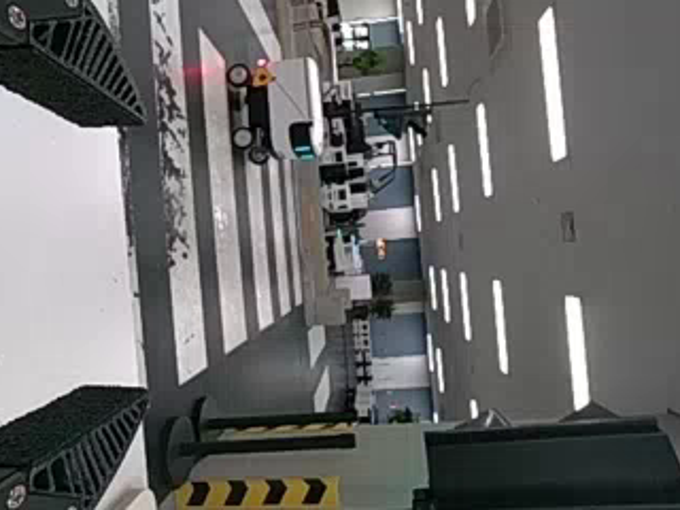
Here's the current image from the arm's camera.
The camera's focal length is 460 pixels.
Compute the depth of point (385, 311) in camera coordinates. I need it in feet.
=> 39.7
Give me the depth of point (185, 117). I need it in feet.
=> 8.9
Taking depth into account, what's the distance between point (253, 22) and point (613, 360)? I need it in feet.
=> 15.0
